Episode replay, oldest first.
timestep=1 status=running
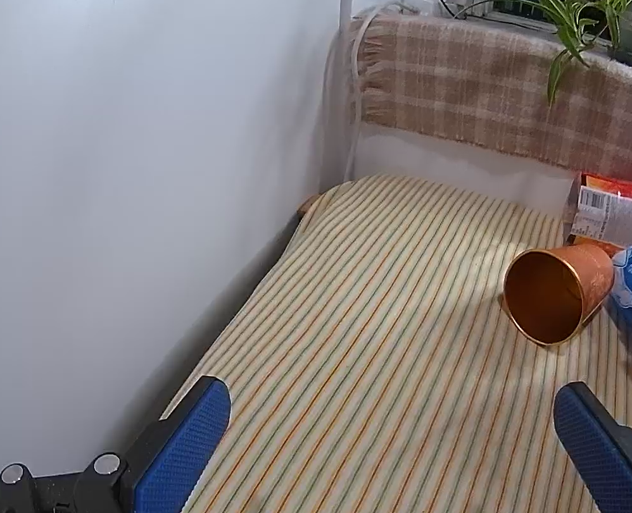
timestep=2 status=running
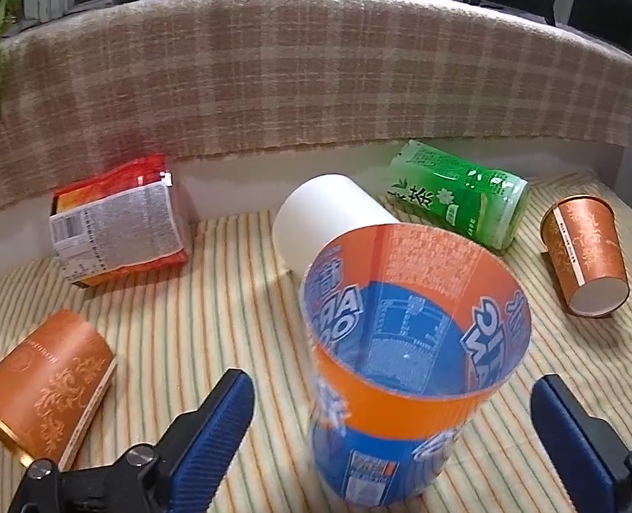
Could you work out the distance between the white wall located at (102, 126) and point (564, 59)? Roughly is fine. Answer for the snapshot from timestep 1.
402 millimeters

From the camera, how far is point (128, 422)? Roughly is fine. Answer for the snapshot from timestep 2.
196 millimeters

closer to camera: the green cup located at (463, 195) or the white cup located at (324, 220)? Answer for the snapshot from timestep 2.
the white cup

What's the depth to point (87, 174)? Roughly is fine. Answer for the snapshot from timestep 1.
218 millimeters

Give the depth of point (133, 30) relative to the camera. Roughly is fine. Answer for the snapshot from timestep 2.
217 millimeters

